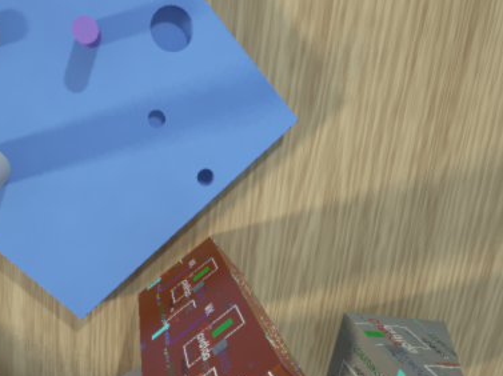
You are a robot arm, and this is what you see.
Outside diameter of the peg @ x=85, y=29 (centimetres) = 1.1
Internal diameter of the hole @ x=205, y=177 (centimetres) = 0.9
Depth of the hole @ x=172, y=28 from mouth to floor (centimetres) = 0.8
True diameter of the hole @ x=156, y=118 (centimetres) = 0.8
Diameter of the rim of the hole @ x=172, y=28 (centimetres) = 2.0
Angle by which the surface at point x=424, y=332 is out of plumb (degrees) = 0
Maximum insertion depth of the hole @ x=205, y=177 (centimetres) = 0.8
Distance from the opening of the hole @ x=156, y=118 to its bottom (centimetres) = 0.4
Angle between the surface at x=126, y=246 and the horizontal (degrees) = 0
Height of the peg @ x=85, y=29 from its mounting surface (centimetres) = 2.2
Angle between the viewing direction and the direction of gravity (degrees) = 19
